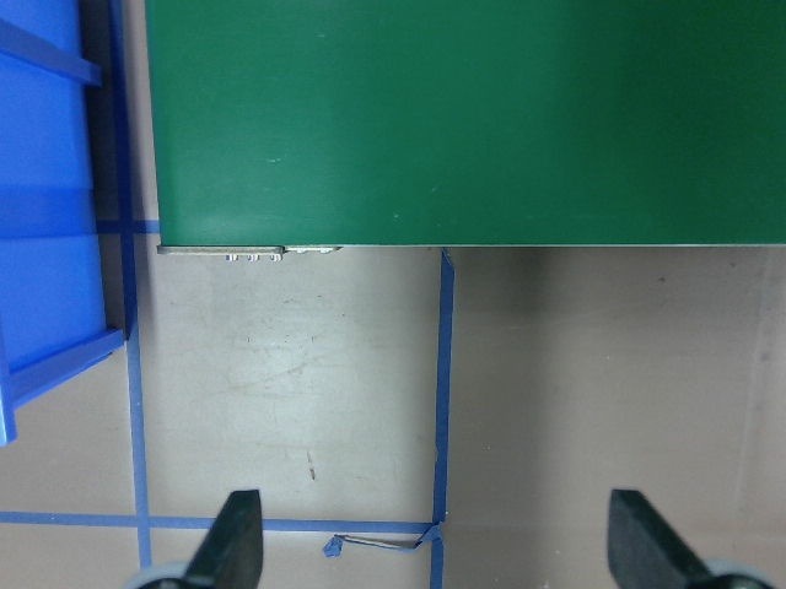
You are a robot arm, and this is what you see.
Left or right: where is the blue plastic bin at pixel <55, 334> relative to the jaws? -> Left
if the hand moves 100 mm straight ahead, does it still fall short of the blue plastic bin at pixel <55, 334>
True or false? -> True
Looking through the gripper camera, what's the vertical distance between the gripper's aim line and the blue plastic bin at pixel <55, 334>? -> Up 10 mm
